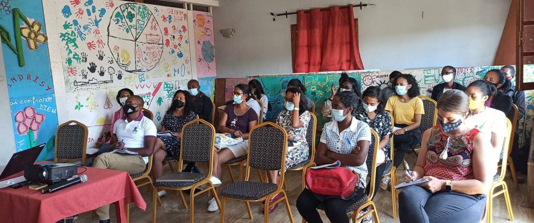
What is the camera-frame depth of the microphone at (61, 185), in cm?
250.8
